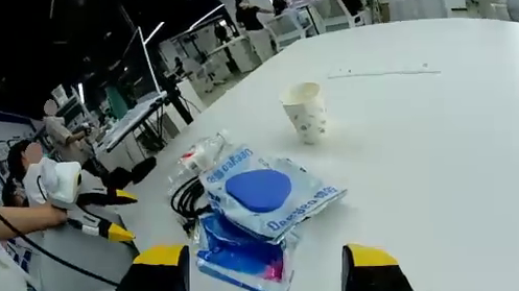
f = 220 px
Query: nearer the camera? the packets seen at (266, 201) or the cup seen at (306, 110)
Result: packets
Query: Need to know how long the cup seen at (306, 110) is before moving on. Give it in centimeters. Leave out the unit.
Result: 10.2
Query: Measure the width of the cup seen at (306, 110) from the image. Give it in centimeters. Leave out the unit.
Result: 5.7
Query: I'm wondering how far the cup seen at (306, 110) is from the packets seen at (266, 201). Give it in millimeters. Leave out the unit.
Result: 143
